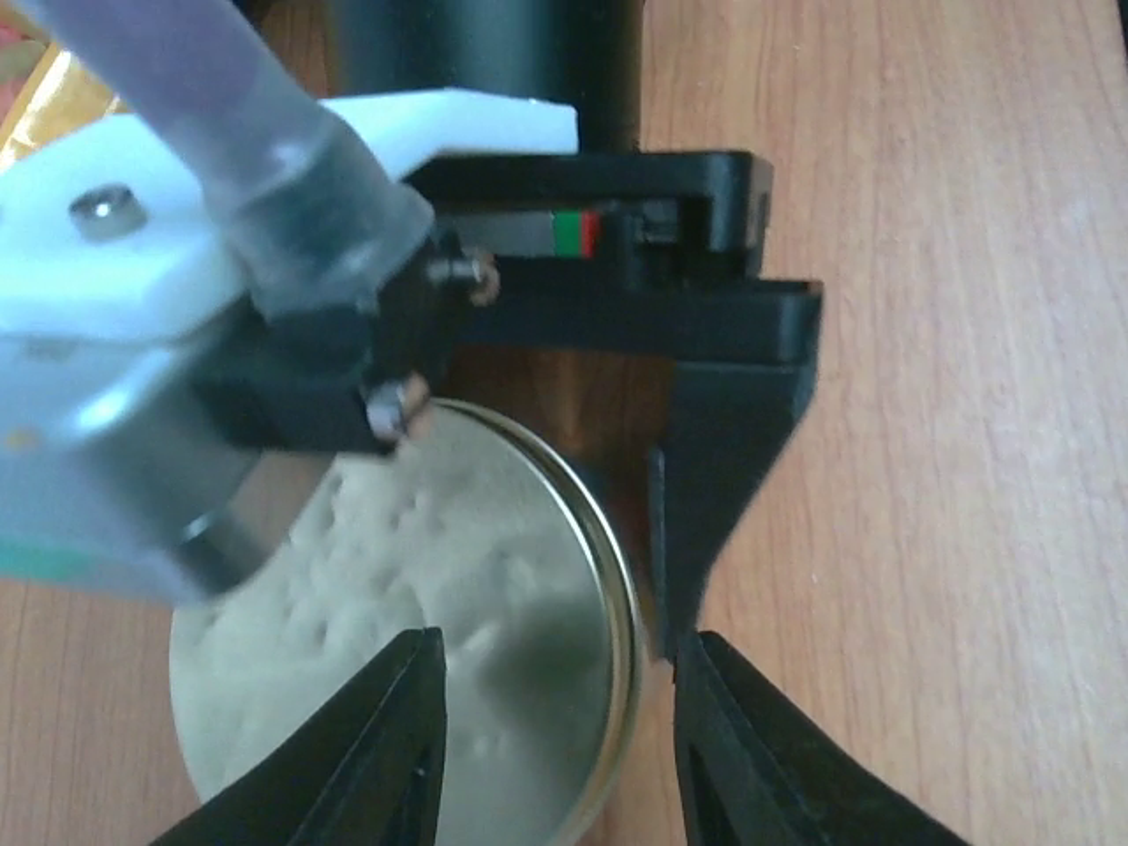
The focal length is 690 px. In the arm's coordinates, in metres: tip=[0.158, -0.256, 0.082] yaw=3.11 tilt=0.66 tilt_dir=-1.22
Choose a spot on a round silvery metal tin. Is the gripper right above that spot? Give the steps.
Round silvery metal tin: at (471, 536)
Where the gripper would land: (568, 671)
Error right in the picture ~ -0.016 m
Error up in the picture ~ 0.020 m
Picture right, in the arm's axes = (cos(yaw), sin(yaw)) = (cos(3.11), sin(3.11)) = (-1.000, 0.032)
Picture up, in the arm's axes = (-sin(yaw), cos(yaw)) = (-0.032, -1.000)
Move = error right * picture right + error up * picture up = -0.016 * (-1.000, 0.032) + 0.020 * (-0.032, -1.000) = (0.015, -0.021) m
Target = tip + move = (0.158, -0.256) + (0.015, -0.021) = (0.173, -0.277) m
Distance to move = sqrt(0.015**2 + (-0.021)**2) = 0.026 m
Lined up (within 0.02 m)? 0.026 >= 0.02, so no
